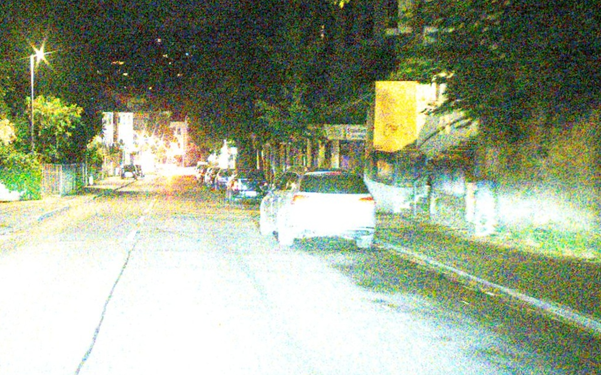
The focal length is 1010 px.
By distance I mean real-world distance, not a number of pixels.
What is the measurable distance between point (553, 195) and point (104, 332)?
10.4m

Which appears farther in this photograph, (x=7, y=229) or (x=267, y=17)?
(x=267, y=17)

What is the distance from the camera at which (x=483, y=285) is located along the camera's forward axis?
45.3 feet

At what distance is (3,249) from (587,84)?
10.4 meters

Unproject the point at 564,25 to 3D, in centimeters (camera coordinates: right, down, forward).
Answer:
(388, -229, 1540)

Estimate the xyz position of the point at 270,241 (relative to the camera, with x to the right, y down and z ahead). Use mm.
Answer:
(-604, 1027, 20210)

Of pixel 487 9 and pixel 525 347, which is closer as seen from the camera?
pixel 525 347

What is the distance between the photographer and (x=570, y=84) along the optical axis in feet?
51.5

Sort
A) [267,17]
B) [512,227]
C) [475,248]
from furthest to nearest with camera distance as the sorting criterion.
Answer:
[267,17], [512,227], [475,248]

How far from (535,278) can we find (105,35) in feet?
127

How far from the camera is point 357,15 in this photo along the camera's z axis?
189 feet

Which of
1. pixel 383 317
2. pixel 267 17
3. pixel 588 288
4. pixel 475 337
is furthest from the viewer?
pixel 267 17

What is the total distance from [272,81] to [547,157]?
32.3m

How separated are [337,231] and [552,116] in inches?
169

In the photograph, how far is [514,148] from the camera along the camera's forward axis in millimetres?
19489

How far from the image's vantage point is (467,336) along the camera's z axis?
376 inches

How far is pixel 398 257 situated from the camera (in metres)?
17.5

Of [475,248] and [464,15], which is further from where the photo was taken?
[464,15]

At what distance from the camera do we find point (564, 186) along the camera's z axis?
17.0 meters

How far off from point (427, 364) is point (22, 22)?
43772 millimetres

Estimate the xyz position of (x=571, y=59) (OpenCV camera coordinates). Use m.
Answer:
(4.03, -1.84, 15.63)

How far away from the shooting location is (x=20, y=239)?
20.6 meters

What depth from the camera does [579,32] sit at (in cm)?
1528
